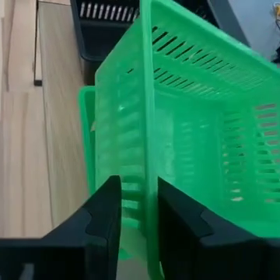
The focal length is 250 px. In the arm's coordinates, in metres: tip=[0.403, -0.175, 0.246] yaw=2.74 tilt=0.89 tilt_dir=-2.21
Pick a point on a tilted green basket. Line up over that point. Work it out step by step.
Tilted green basket: at (208, 132)
Spot straight below the gripper: (137, 185)
Offset right in the image ≈ 0.092 m
Offset up in the image ≈ 0.075 m
Image right, in the arm's axes = (cos(yaw), sin(yaw)) = (cos(2.74), sin(2.74)) = (-0.920, 0.391)
Image up, in the arm's axes = (-sin(yaw), cos(yaw)) = (-0.391, -0.920)
Move = offset right * image right + offset up * image up = 0.092 * (-0.920, 0.391) + 0.075 * (-0.391, -0.920) = (-0.114, -0.033) m
New position = tip + move = (0.403, -0.175) + (-0.114, -0.033) = (0.289, -0.208) m
Length of the move = sqrt((-0.114)^2 + (-0.033)^2) = 0.119 m
Already lined up (within 0.02 m)? 0.119 >= 0.02, so no
